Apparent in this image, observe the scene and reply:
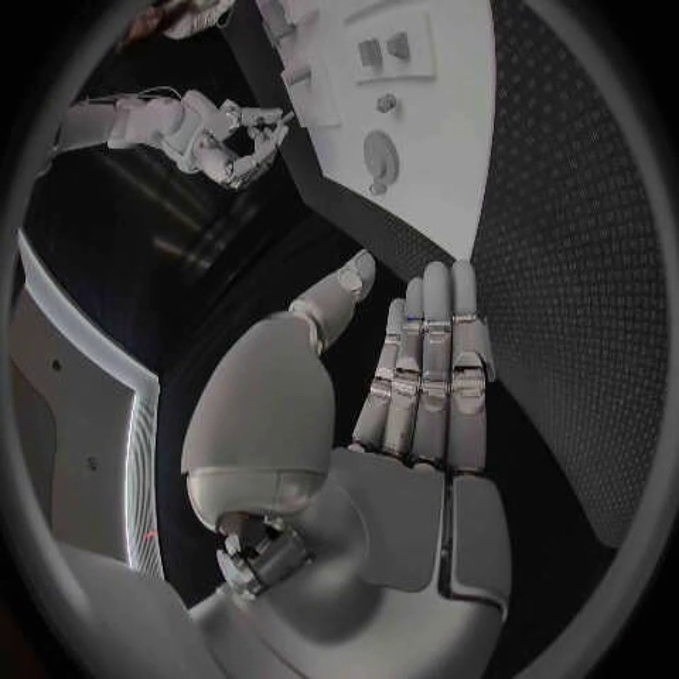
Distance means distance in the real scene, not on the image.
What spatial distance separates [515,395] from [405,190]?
30.6 cm

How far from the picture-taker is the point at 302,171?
1.728 ft

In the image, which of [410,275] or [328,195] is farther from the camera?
[328,195]

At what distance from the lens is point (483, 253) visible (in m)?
0.178

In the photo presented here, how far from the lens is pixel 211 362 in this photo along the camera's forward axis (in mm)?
1265

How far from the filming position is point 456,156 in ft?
0.438

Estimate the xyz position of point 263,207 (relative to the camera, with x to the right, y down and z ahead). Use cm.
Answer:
(-67.4, -92.0, 142.7)

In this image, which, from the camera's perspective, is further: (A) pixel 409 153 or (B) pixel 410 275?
(B) pixel 410 275

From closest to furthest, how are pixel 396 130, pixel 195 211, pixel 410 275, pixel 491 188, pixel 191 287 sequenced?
pixel 491 188, pixel 396 130, pixel 410 275, pixel 195 211, pixel 191 287

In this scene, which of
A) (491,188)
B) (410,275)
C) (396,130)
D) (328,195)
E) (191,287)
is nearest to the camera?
(491,188)

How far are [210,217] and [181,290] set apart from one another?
58.0 centimetres

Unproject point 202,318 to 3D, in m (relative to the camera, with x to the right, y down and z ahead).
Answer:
(-1.319, -0.173, 1.549)

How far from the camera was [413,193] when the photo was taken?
21.9 cm

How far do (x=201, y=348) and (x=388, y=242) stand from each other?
64.38 inches

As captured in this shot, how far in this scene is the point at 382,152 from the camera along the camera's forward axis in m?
0.198

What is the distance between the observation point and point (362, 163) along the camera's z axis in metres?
0.267

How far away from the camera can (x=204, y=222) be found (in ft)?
3.905

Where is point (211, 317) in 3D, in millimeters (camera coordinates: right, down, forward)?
(-1178, -175, 1503)

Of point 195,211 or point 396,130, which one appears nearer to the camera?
point 396,130

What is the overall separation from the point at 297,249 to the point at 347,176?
4.224 ft

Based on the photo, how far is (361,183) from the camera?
0.311 meters

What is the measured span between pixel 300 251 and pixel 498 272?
59.91 inches

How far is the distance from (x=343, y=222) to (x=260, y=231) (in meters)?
1.363
